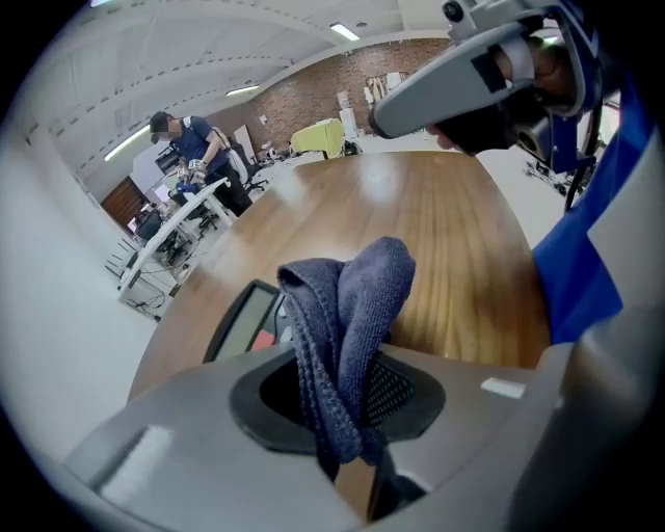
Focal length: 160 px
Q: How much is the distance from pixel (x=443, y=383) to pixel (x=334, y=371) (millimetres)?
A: 56 millimetres.
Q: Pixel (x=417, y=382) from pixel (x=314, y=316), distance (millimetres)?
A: 63 millimetres.
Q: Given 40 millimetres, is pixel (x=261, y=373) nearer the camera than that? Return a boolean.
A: False
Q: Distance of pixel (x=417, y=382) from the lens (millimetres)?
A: 54 millimetres.
